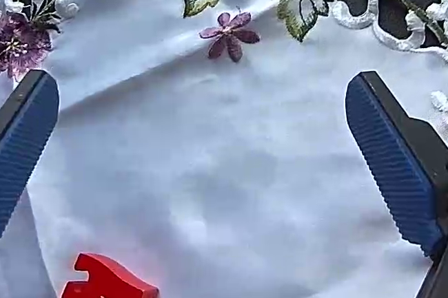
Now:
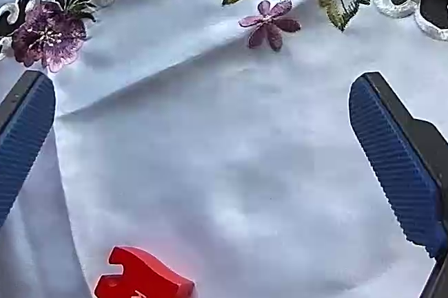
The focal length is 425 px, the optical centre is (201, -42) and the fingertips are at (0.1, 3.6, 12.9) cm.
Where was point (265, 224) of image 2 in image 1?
[225, 233]
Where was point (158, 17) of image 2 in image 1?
[121, 29]
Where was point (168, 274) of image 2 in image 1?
[133, 281]
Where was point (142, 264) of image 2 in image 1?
[107, 271]
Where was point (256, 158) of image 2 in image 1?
[216, 167]
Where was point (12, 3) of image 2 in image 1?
out of view
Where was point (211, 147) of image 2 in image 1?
[171, 157]
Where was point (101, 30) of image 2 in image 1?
[66, 41]
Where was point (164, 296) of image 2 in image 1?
out of view
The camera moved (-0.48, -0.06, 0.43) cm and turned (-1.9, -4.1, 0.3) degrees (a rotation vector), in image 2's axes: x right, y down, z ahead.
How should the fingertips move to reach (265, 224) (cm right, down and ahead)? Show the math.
In image 1: (225, 233)
Lens distortion: too large to triangulate
Depth ≈ 15.3 cm
Right of the camera ≈ 2.7 cm
Down from the camera ≈ 11.3 cm
From the fingertips = (right, down, depth) − fingertips = (2.7, 11.3, 15.3) − (0.1, 3.6, 12.9) = (2.6, 7.7, 2.4) cm
Between the fingers? no
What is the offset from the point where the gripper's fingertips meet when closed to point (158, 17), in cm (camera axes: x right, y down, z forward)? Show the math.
In image 1: (121, 29)
Lens distortion: small
Corrected for the turn = (121, 29) rotated by (1.9, 4.1, -0.3) degrees = (153, 14)
Shift in x = 153 − 158 = -5 px, too small to triangulate
Depth ≈ 23.4 cm
Right of the camera = (x − centre x) × depth / focal length = (158 − 201) × 23.4 / 425 = -2.4 cm
Down from the camera = (y − centre y) × depth / focal length = (17 − (-42)) × 23.4 / 425 = 3.2 cm
From the fingertips = (right, down, depth) − fingertips = (-2.4, 3.2, 23.4) − (0.1, 3.6, 12.9) = (-2.5, -0.4, 10.5) cm
Between the fingers? no
